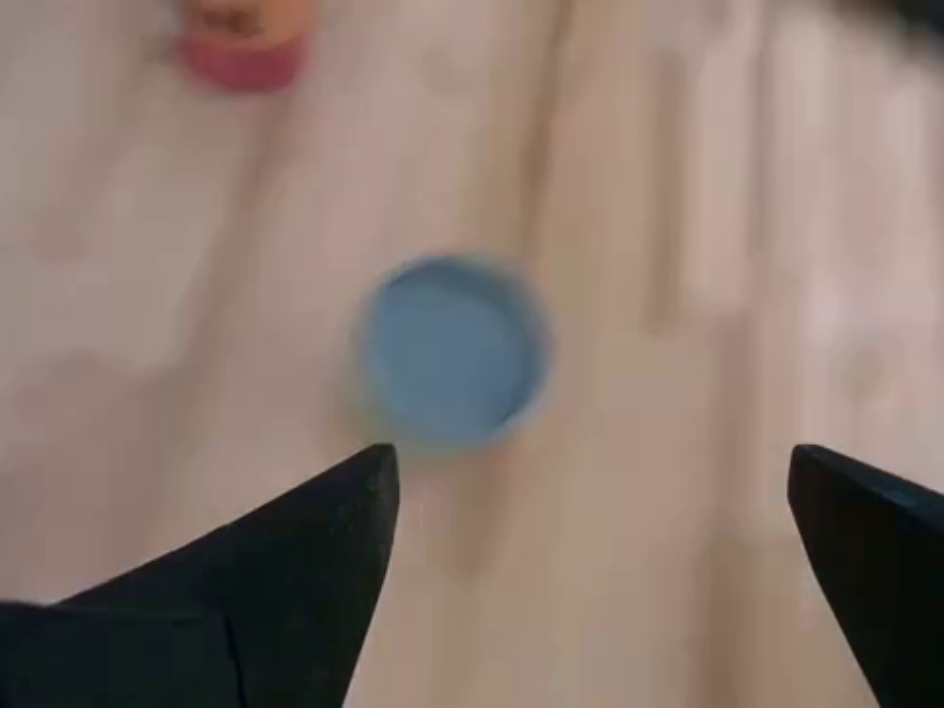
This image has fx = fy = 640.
the orange can @ 244,36 relative to gripper	left by 136 millimetres, then up by 88 millimetres, then forward by 198 millimetres
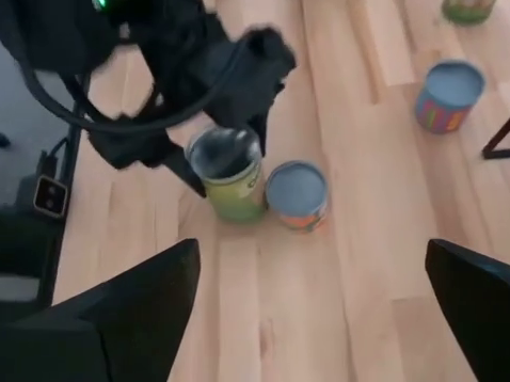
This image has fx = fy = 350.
the blue-grey lid @ 455,79 relative to gripper	right by 181 millimetres, then up by 37 millimetres, then forward by 317 millimetres
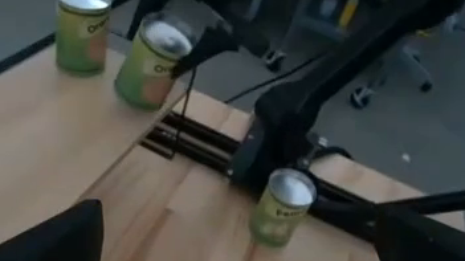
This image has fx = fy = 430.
the green can @ 163,43 relative to gripper	left by 62 millimetres, then up by 7 millimetres, then forward by 390 millimetres
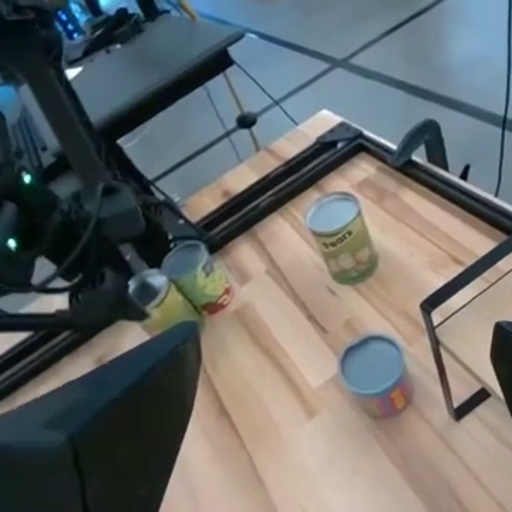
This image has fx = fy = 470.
the blue-grey lid @ 371,357 relative to gripper	right by 49 millimetres, then down by 193 millimetres, then forward by 293 millimetres
